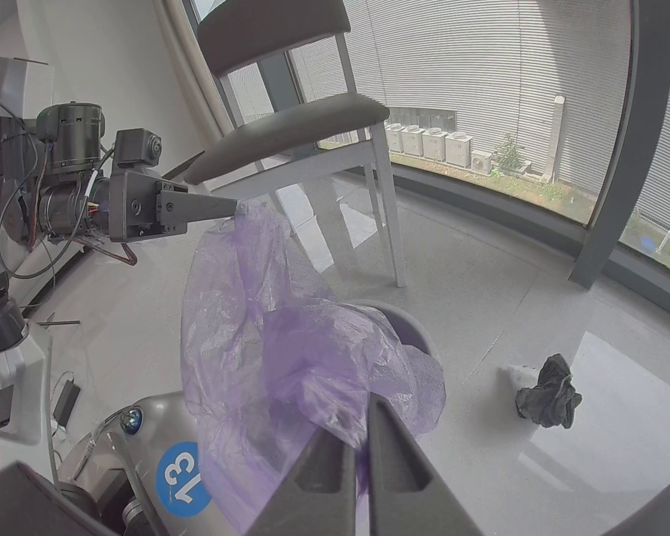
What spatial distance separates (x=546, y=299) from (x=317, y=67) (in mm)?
1318

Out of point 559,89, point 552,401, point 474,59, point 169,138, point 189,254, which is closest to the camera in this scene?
point 552,401

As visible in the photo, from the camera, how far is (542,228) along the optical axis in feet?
1.79

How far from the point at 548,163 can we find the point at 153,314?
1.45 m

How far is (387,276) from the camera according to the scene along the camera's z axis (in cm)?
67.3

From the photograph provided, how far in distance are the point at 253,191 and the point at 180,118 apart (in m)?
2.80

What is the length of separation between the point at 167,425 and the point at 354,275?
1.840ft

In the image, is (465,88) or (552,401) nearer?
(552,401)

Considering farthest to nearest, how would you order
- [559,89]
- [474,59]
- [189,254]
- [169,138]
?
[169,138] > [189,254] > [474,59] > [559,89]

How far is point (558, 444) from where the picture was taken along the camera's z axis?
27.6 centimetres

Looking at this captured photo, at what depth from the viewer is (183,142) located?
2.40 metres

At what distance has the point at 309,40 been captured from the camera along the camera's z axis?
512 mm

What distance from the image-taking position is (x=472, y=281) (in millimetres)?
572

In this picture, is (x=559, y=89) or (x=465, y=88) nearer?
(x=559, y=89)

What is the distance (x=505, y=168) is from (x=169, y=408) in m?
0.97

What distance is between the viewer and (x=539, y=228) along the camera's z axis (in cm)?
55.3

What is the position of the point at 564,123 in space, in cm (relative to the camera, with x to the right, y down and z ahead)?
(54.9, -35.4, 40.1)

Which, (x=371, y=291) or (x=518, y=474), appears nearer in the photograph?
(x=518, y=474)

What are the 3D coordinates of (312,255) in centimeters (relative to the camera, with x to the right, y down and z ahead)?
(-7.7, -4.2, 83.7)

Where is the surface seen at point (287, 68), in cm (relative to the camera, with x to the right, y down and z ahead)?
(-27.8, -106.6, 112.3)

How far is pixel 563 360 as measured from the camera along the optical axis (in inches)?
10.27

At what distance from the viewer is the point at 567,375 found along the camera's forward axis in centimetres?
24.0

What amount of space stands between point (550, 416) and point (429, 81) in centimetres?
90.5
